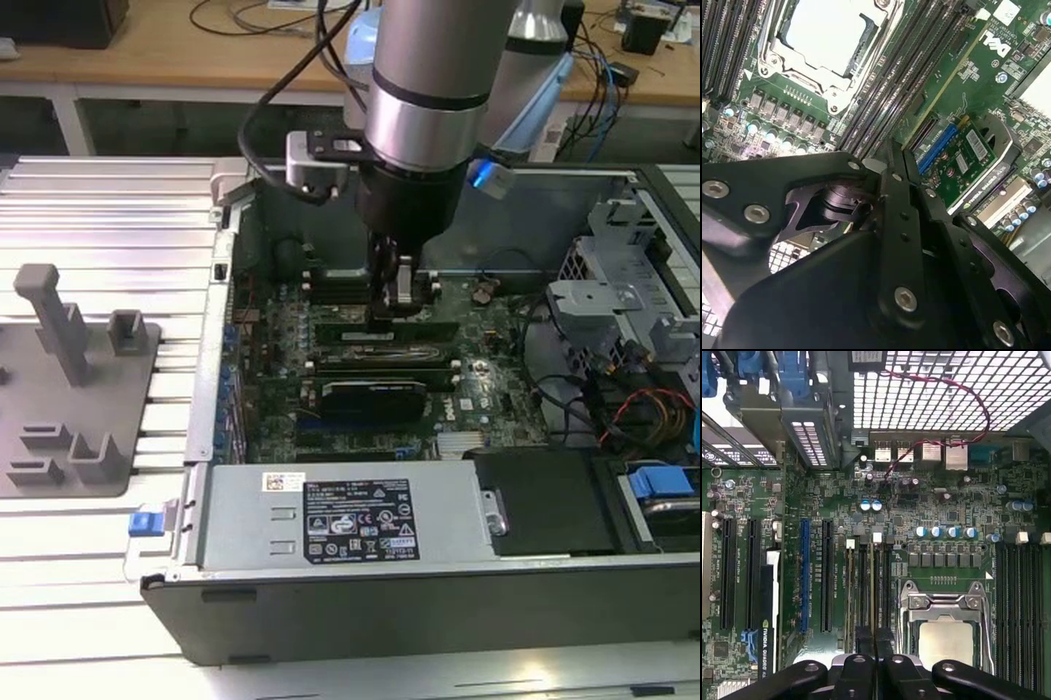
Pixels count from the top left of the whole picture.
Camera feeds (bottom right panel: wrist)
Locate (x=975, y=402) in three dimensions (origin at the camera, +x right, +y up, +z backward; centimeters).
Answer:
(5.7, 7.1, -17.1)

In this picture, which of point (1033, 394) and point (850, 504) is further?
point (850, 504)

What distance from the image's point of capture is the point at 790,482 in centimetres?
17.6

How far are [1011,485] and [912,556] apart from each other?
0.105 metres

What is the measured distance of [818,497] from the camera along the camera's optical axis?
0.239 metres

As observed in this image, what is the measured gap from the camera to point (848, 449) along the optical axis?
0.238m

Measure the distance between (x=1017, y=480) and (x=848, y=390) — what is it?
17.1 cm

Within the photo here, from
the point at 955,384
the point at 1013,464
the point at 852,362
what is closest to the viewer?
the point at 852,362

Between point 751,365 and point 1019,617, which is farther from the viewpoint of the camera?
point 1019,617

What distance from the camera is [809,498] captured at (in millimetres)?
239

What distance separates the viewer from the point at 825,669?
107 mm

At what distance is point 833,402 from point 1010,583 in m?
0.197

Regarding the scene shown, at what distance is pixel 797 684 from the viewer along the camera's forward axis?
96 millimetres

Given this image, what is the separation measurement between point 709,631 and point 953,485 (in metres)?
0.237

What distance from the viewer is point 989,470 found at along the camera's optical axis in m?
0.252

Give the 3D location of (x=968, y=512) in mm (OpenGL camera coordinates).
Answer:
(77, 11, -248)

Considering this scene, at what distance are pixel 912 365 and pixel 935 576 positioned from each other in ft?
0.532

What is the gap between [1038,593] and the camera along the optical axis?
0.245m

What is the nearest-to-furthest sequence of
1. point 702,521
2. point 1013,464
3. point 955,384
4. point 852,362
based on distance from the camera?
point 852,362
point 955,384
point 702,521
point 1013,464

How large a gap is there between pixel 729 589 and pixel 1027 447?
260 millimetres

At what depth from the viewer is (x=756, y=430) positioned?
0.501 ft

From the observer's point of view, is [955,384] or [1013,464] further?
[1013,464]

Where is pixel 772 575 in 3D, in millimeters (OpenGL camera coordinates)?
(-61, -29, -165)
